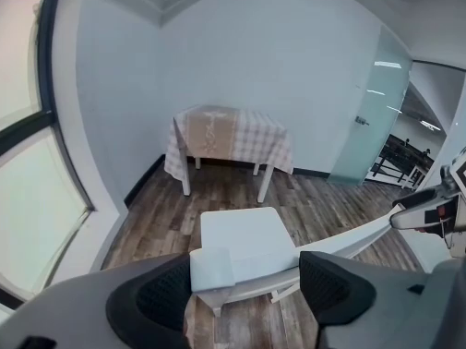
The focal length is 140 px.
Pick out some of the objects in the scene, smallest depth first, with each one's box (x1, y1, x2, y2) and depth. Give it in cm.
- checkered tablecloth: [164, 105, 293, 180]; 89.3 cm
- white table: [182, 150, 274, 203]; 115.9 cm

